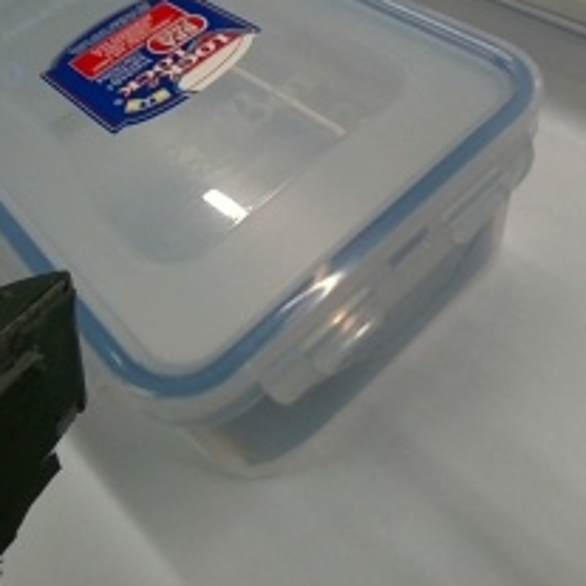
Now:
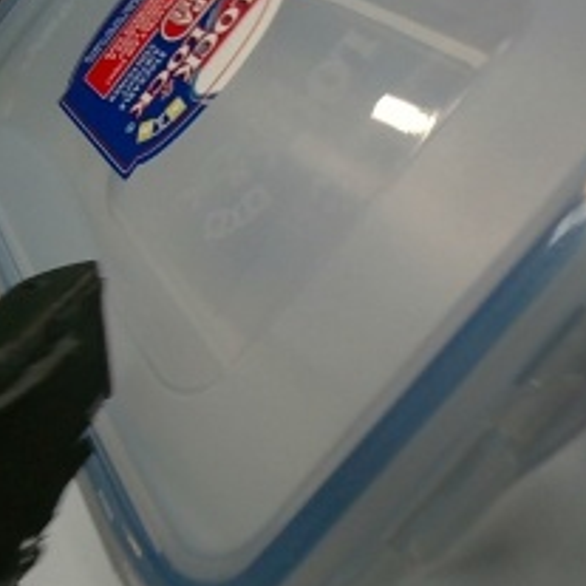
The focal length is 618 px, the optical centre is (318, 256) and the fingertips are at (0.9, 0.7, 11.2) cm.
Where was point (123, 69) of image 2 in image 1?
[109, 63]
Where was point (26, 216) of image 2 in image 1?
out of view
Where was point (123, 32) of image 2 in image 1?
[109, 40]
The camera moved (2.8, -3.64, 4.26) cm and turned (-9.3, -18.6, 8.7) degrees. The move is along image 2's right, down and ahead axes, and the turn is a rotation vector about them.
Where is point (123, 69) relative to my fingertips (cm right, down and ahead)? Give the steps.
Match in image 1: (109, 63)
Lens distortion: small
Corrected for the turn = (109, 63) rotated by (9.3, 18.6, -8.7) degrees = (277, -18)
Parallax in x = 277 − 123 = 154 px
Pixels from centre = 277 − 318 = -41 px
Depth = (focal length × move right − pixels from centre × move ahead) ÷ parallax = (618 × 2.8 − (-41) × 4.26) ÷ 154 = (1730.4 − (-174.66)) ÷ 154 = 1905.06 ÷ 154 = 12.4 cm
Right of the camera = (x − centre x) × depth ÷ focal length = (123 − 318) × 12.4 ÷ 618 = -3.9 cm
Down from the camera = (y − centre y) × depth ÷ focal length = (69 − 256) × 12.4 ÷ 618 = -3.8 cm
Offset = (right, down, depth) − fingertips = (-3.9, -3.8, 12.4) − (0.9, 0.7, 11.2) = (-4.8, -4.5, 1.2) cm
Would closing now pinch that exact spot? no
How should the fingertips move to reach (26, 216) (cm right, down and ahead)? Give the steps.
Match in image 1: out of view, so can't triangulate
Depth ≈ 13.5 cm
Right of the camera = (x − centre x) × depth ÷ focal length = (26 − 318) × 13.5 ÷ 618 = -6.4 cm
Down from the camera = (y − centre y) × depth ÷ focal length = (216 − 256) × 13.5 ÷ 618 = -0.9 cm
Offset = (right, down, depth) − fingertips = (-6.4, -0.9, 13.5) − (0.9, 0.7, 11.2) = (-7.3, -1.6, 2.3) cm
Would closing now pinch that exact spot? no
